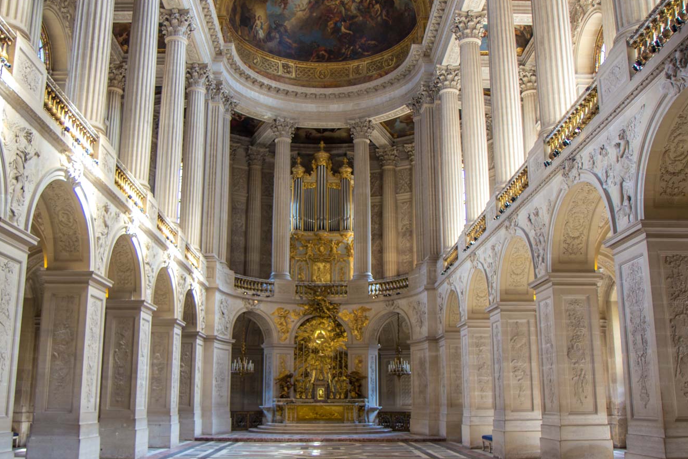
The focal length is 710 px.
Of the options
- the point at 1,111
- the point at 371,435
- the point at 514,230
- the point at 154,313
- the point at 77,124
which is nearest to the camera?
the point at 1,111

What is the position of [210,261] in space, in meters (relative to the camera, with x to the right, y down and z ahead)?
(-4.89, 1.16, 25.81)

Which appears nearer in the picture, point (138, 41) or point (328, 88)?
point (138, 41)

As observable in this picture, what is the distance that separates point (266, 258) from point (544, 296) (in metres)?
21.7

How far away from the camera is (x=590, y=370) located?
44.2 feet

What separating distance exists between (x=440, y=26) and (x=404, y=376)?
15106 millimetres

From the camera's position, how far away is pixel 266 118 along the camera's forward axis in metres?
31.2

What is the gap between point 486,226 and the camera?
1913 centimetres

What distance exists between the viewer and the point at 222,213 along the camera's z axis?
28.0 meters

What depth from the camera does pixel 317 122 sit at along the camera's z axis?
31.9 meters

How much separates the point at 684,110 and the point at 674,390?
3697mm

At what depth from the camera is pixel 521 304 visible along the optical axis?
56.9 feet

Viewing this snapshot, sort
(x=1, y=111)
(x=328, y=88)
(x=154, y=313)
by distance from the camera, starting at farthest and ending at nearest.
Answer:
(x=328, y=88), (x=154, y=313), (x=1, y=111)

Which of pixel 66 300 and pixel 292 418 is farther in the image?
pixel 292 418

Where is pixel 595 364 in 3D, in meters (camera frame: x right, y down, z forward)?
(4.73, 2.55, 13.48)

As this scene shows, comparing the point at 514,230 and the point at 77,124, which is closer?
the point at 77,124

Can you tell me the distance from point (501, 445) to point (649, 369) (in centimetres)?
747

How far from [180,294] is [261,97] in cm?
1267

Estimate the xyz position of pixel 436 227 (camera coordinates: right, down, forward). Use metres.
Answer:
(3.40, -0.07, 26.25)

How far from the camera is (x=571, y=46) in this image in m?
15.2

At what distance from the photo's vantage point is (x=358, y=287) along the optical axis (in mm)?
29789

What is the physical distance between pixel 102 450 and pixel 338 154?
22.5 m

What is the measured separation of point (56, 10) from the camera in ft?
71.6
